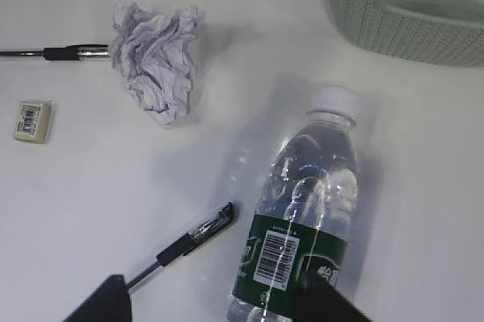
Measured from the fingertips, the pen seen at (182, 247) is 197 mm away.
